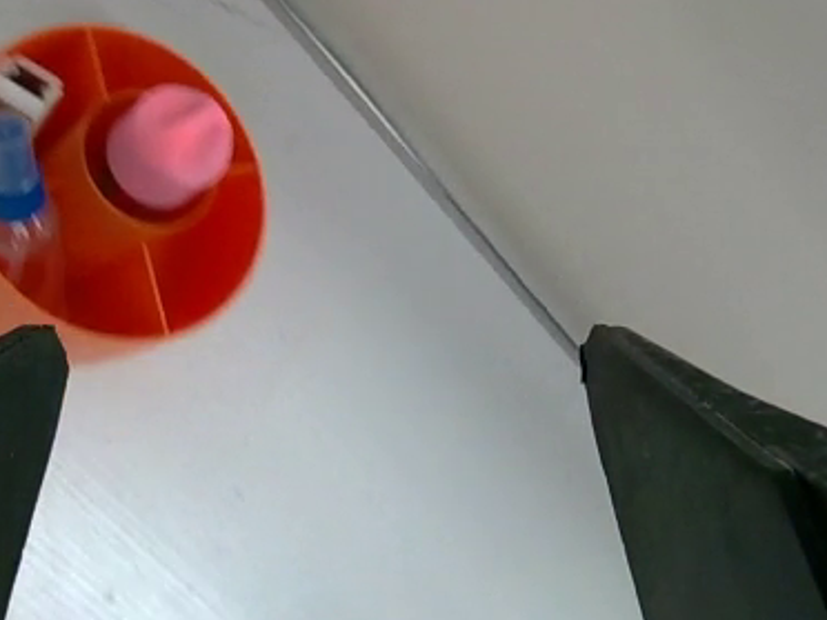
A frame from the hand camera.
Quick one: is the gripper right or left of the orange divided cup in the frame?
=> right
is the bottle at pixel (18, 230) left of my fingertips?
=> yes
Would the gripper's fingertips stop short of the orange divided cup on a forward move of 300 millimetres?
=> no
